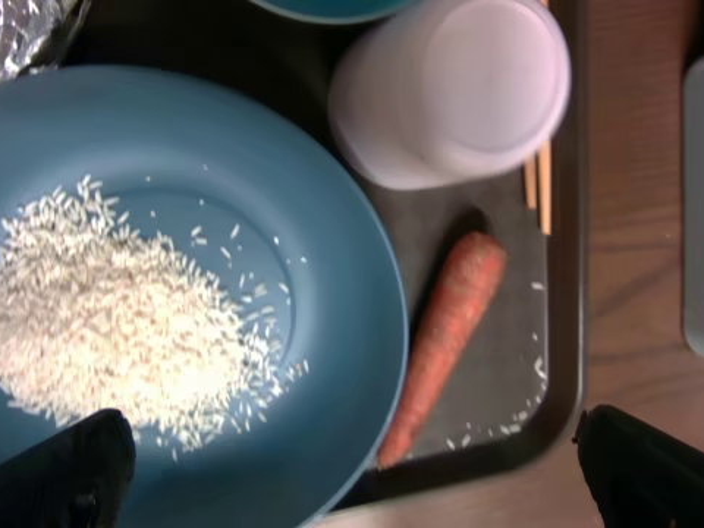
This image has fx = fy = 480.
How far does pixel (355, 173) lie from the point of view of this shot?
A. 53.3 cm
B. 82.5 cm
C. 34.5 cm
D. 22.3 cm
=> D
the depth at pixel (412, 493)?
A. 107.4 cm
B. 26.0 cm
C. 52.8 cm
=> B
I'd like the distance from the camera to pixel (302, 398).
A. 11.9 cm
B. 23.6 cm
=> B
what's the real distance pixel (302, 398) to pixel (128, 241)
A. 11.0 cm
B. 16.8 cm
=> A
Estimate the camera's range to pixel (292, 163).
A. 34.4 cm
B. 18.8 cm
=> B
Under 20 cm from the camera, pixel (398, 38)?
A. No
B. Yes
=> B
